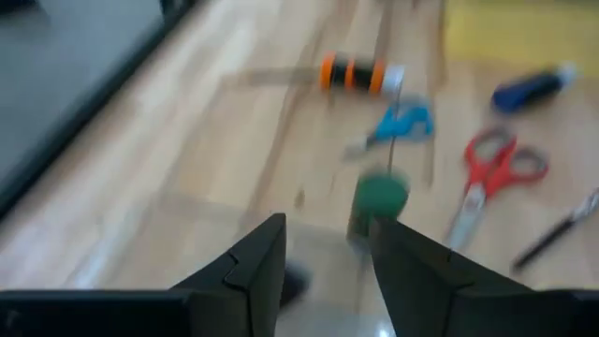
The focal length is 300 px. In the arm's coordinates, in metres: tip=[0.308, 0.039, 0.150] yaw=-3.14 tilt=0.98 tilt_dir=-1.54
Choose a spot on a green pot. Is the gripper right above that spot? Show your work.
Green pot: at (379, 191)
Where the gripper would land: (324, 317)
Gap right in the picture ≈ 0.036 m
Gap up in the picture ≈ 0.054 m
Picture right, in the arm's axes = (cos(yaw), sin(yaw)) = (cos(-3.14), sin(-3.14)) = (-1.000, -0.002)
Picture up, in the arm's axes = (-sin(yaw), cos(yaw)) = (0.002, -1.000)
Move = gap right · picture right + gap up · picture up = 0.036 · (-1.000, -0.002) + 0.054 · (0.002, -1.000) = (-0.036, -0.054) m
New position = tip + move = (0.308, 0.039) + (-0.036, -0.054) = (0.272, -0.015) m
Distance to move = √((-0.036)² + (-0.054)²) = 0.065 m
Lined up (within 0.02 m)? 0.065 ≥ 0.02, so no
